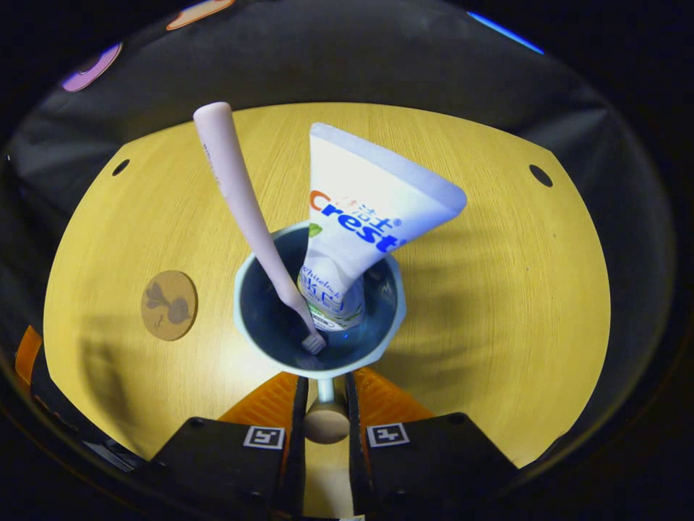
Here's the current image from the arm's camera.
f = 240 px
Depth of the coaster seen at (169, 305) from the viewer? 7.2 in or so.
Depth of the toothpaste seen at (368, 217) from the viewer? 2.5 in or so.
Depth of the point at (157, 388) from the viewer? 5.8 in or so.
Depth of the toothbrush seen at (238, 195) from the viewer? 2.9 in or so.
